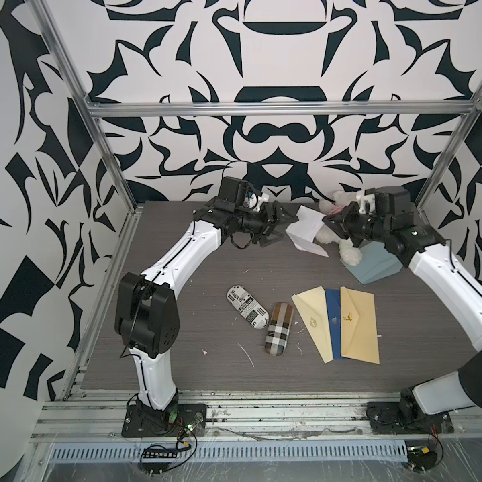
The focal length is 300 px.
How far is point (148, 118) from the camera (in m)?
0.981
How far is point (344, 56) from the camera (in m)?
0.841
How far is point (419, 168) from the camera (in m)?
1.134
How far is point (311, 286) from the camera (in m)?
0.986
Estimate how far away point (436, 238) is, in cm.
56.3
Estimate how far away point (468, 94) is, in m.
0.925
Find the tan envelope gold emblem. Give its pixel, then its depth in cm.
(358, 333), 88.4 cm
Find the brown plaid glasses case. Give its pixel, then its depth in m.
(277, 333), 0.861 m
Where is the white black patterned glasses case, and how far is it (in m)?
(242, 301), 0.923 m
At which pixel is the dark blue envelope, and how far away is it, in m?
(333, 297), 0.957 m
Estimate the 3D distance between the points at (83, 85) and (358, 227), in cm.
87.5
